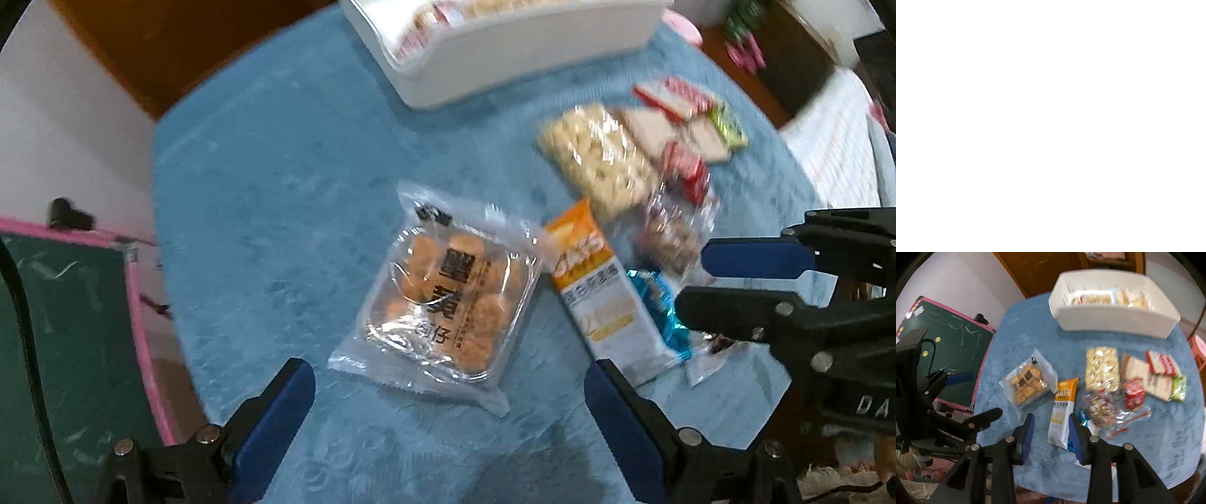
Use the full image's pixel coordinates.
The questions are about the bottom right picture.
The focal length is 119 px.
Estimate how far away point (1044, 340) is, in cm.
29.5
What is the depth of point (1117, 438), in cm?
16.9
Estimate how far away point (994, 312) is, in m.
0.907
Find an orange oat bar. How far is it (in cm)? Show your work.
Pixel: (1062, 409)
Edges: (1057, 446), (1067, 379)
Span in pixels = sqrt((1067 - 1057)^2 + (446 - 379)^2) = 68 px
Physical span: about 11.7 cm
Depth = focal length * physical span / span in pixels = 119 * 11.7 / 68 = 20.5 cm
